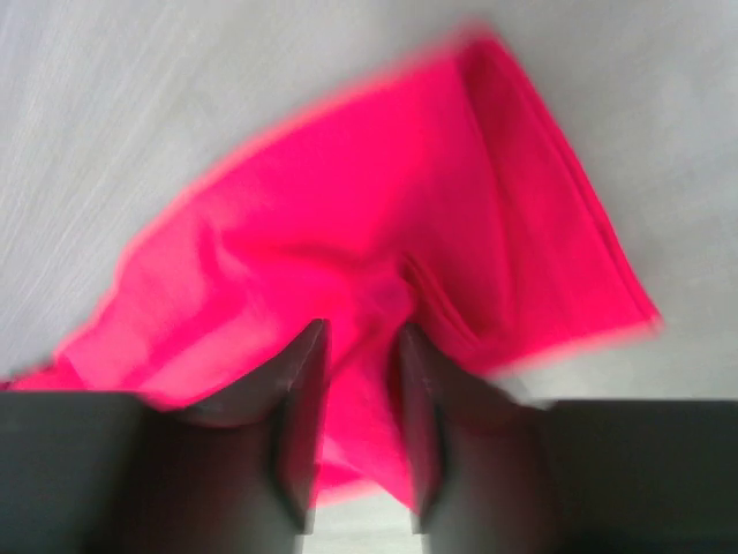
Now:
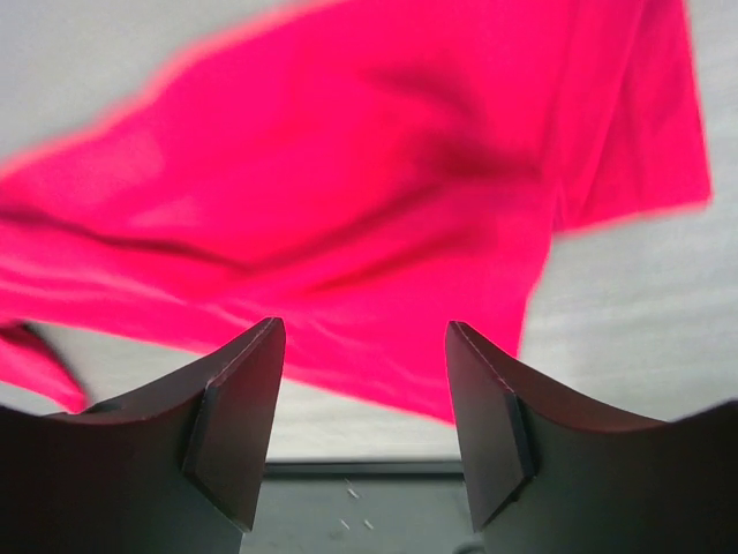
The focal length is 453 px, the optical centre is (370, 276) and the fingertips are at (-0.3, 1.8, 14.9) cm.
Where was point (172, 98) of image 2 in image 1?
[127, 289]
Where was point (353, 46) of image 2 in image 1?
[238, 221]
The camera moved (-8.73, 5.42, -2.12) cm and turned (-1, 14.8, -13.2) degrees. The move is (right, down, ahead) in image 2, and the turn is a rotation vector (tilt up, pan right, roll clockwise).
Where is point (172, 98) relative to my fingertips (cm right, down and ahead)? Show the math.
Match in image 1: (127, 289)
Lens distortion: small
With the camera's turn undone = (127, 289) rotated by (1, -14.8, 13.2) degrees = (-46, 200)
Shift in x = -46 − 172 = -218 px
Pixels from centre = -46 − 370 = -416 px
Depth = (focal length × move right − pixels from centre × move ahead) / shift = (453 × (-8.73) − (-416) × (-2.12)) / (-218) = (-3954.69 − 881.92) / (-218) = -4836.61 / (-218) = 22.2 cm
Right of the camera = (x − centre x) × depth / focal length = (172 − 370) × 22.2 / 453 = -9.7 cm
Down from the camera = (y − centre y) × depth / focal length = (98 − 276) × 22.2 / 453 = -8.7 cm
Offset = (right, down, depth) − fingertips = (-9.7, -8.7, 22.2) − (-0.3, 1.8, 14.9) = (-9.4, -10.5, 7.3) cm
Between the fingers? no
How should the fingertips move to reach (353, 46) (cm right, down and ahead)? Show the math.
Match in image 1: (238, 221)
Lens distortion: small
With the camera's turn undone = (238, 221) rotated by (1, -14.8, 13.2) degrees = (118, 159)
Shift in x = 118 − 353 = -235 px
Pixels from centre = 118 − 370 = -252 px
Depth = (focal length × move right − pixels from centre × move ahead) / shift = (453 × (-8.73) − (-252) × (-2.12)) / (-235) = (-3954.69 − 534.24) / (-235) = -4488.93 / (-235) = 19.1 cm
Right of the camera = (x − centre x) × depth / focal length = (353 − 370) × 19.1 / 453 = -0.7 cm
Down from the camera = (y − centre y) × depth / focal length = (46 − 276) × 19.1 / 453 = -9.7 cm
Offset = (right, down, depth) − fingertips = (-0.7, -9.7, 19.1) − (-0.3, 1.8, 14.9) = (-0.4, -11.5, 4.2) cm
Between the fingers? no
